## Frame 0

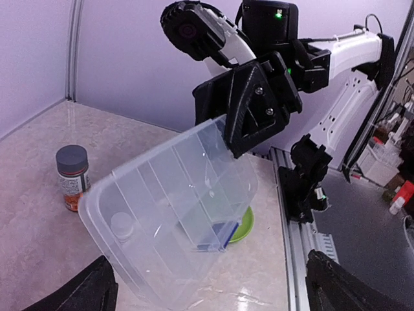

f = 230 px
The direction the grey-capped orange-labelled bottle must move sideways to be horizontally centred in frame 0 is right.
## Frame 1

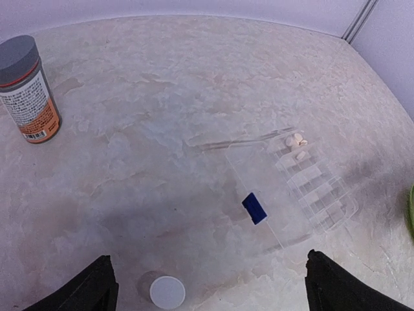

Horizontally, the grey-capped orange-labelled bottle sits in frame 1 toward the left.
